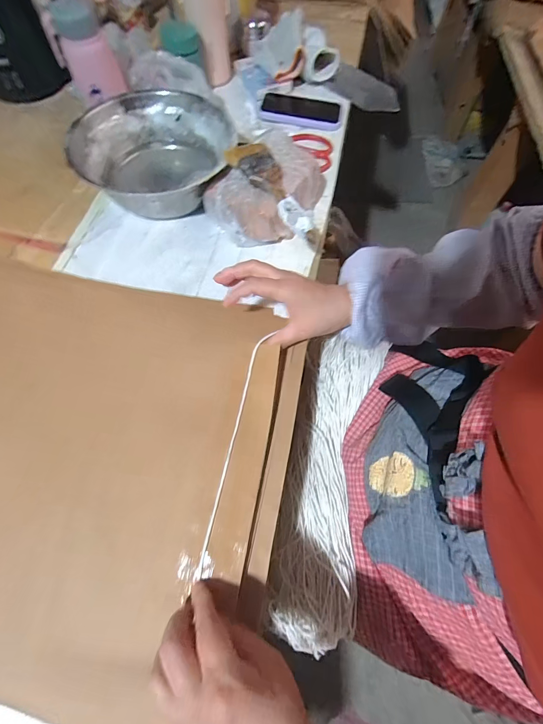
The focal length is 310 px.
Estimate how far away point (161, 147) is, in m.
0.427
